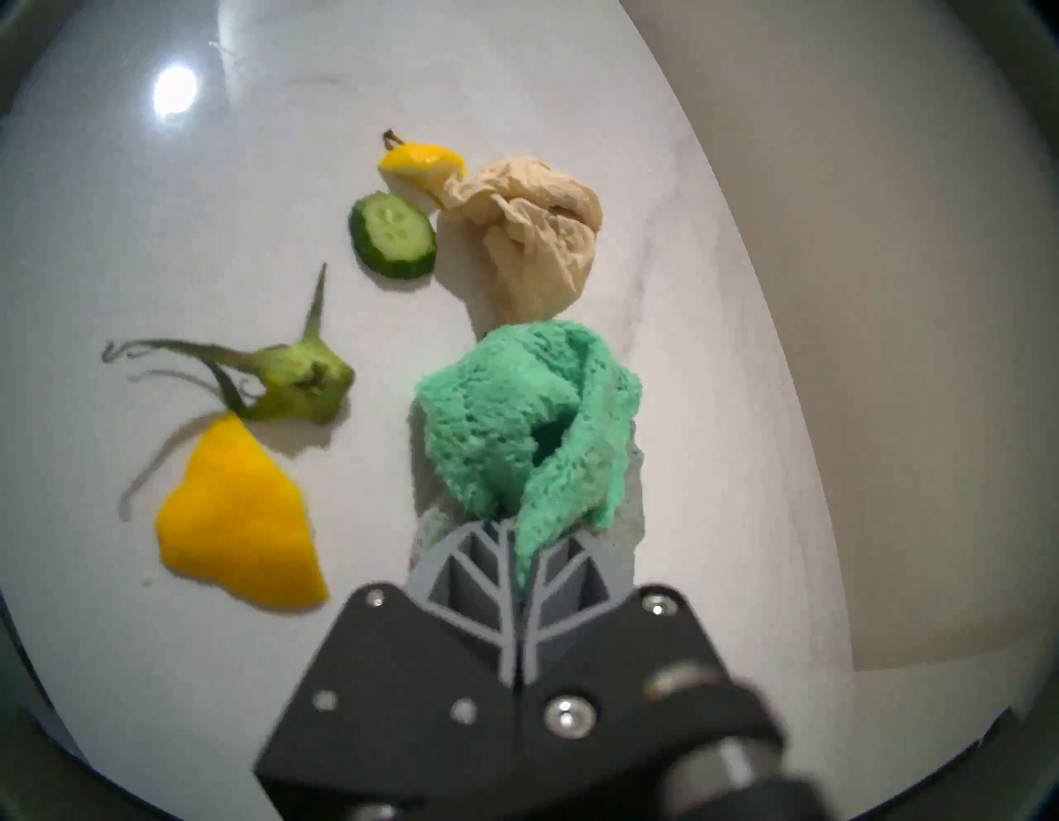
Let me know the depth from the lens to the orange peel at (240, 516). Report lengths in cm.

6.9 cm

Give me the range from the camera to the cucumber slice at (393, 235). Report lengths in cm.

11.3 cm

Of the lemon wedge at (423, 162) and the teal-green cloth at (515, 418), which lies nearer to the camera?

The teal-green cloth

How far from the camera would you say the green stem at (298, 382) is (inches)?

3.2 in

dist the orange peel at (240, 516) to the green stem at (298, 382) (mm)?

29 mm

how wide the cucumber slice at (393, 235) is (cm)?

2.6 cm

